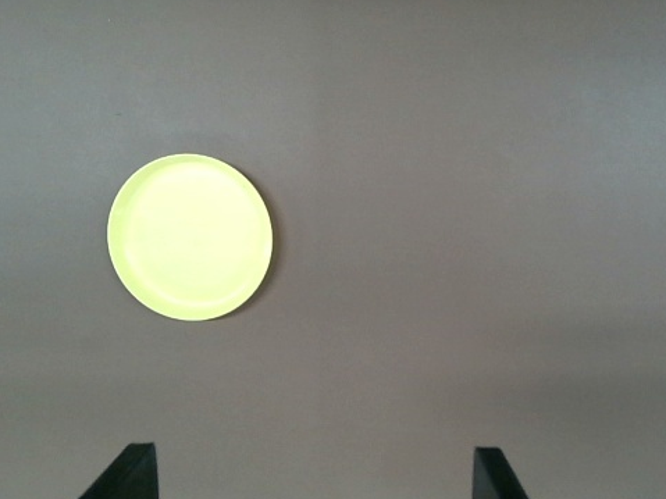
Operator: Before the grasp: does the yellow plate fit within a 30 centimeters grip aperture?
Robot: yes
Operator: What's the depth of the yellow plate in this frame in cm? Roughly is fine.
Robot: 61 centimeters
